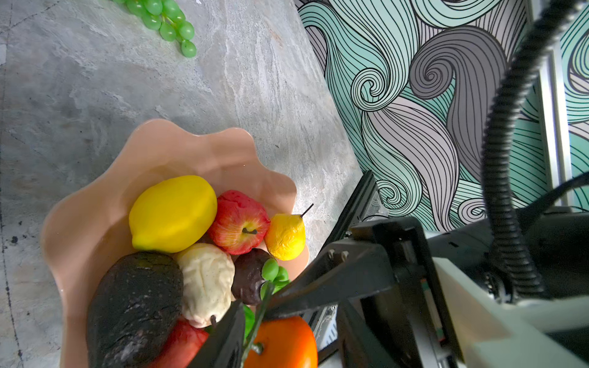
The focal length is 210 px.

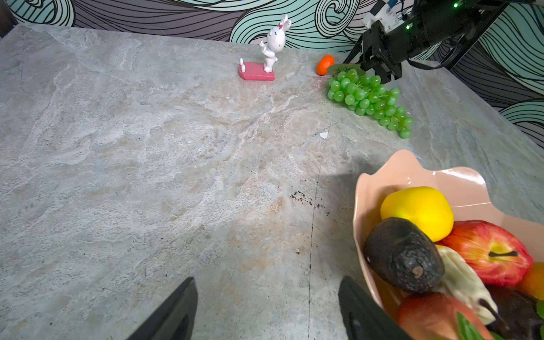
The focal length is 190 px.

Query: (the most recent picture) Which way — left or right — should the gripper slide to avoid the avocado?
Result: left
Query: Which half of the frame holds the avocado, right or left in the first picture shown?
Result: left
